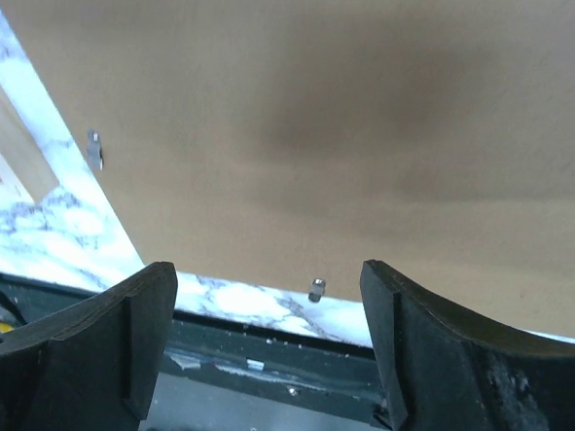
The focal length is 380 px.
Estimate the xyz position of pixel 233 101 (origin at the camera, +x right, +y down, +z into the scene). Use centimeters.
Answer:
(-2.3, -4.7, 15.9)

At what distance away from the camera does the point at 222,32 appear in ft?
0.458

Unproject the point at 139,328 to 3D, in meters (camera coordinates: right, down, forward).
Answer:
(-0.043, 0.033, 0.109)

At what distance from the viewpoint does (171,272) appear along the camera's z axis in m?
0.142

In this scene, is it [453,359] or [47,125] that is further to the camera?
[47,125]

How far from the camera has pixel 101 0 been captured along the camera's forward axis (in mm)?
144

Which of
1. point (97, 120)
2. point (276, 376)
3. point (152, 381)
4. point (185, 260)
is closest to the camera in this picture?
point (152, 381)

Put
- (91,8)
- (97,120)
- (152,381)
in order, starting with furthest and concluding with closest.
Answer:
(97,120), (91,8), (152,381)

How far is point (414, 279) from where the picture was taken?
205mm

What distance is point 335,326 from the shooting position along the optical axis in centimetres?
26.0

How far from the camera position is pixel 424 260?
0.193 metres

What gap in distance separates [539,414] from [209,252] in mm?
206

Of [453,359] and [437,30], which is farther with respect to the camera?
[437,30]

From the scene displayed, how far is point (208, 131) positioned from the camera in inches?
6.84

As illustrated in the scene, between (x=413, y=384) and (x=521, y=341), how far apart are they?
32 mm

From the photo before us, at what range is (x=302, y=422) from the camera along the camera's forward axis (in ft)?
1.354

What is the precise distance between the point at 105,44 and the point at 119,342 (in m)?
0.124

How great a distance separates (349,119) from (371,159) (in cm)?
2.0

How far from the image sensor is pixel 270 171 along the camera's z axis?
0.591 feet

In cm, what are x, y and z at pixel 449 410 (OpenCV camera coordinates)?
(3.1, 3.7, 7.3)

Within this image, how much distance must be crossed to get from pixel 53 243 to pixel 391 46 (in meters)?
0.283

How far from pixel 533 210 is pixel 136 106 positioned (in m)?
0.178
